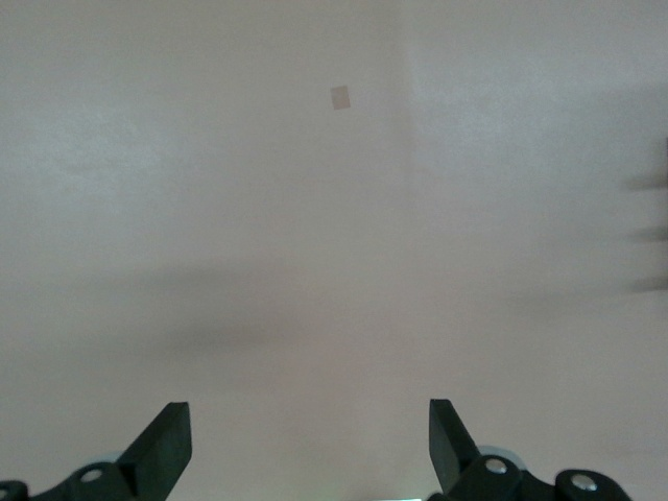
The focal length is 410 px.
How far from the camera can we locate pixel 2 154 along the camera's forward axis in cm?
57.9

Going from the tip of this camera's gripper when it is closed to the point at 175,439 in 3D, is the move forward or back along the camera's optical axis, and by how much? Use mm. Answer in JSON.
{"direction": "back", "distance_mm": 27}

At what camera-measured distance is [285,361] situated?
0.625 m

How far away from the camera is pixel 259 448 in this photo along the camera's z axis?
0.649 m

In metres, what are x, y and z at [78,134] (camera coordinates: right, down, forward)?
(-0.370, -0.173, 0.574)

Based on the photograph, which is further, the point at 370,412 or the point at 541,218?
the point at 370,412

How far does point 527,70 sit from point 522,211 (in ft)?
0.636

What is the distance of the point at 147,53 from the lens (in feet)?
1.820

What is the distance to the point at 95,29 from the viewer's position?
550mm

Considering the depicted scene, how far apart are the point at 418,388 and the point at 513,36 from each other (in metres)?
0.526

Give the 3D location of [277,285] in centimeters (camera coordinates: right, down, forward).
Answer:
(-9.0, 4.5, 60.6)

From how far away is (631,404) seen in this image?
630 millimetres

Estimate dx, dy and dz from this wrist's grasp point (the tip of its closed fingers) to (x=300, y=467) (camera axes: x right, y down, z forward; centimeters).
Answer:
(-5.0, 28.2, 48.9)

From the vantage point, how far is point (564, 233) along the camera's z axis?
1.930 feet

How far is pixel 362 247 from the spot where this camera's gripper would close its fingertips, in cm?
44.0

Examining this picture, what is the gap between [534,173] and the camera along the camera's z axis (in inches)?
22.65

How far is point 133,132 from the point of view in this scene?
572 millimetres

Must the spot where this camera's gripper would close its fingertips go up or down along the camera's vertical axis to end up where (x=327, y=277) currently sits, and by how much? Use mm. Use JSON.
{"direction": "up", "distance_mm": 29}

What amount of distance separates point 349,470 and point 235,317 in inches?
12.21

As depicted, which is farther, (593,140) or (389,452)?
(389,452)

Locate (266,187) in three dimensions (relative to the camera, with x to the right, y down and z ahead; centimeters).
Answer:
(-10.2, -9.7, 58.3)

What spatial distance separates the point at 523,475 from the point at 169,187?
0.583m

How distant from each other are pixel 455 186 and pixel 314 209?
20.5 centimetres

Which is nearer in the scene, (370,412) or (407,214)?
(407,214)

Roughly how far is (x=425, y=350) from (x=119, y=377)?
1.575 ft
